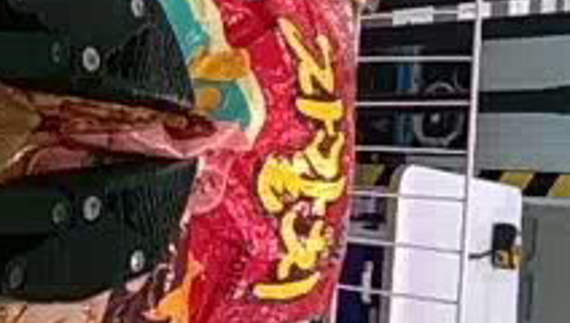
[INFO] nearest pick (pixel (506, 224), pixel (552, 127)): pixel (506, 224)
[INFO] sensor-to-pixel (490, 141) distance (metres): 1.92
[INFO] Euclidean pixel (506, 224)–pixel (504, 235) (metres): 0.02
[INFO] distance between pixel (552, 71) and pixel (509, 25) (metres): 0.75
